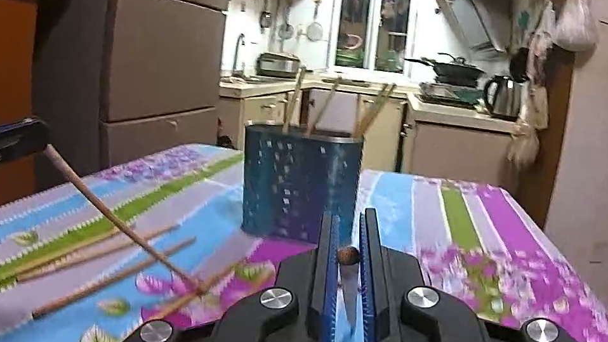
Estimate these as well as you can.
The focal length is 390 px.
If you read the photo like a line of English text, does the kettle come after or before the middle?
After

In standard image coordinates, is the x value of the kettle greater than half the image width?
Yes

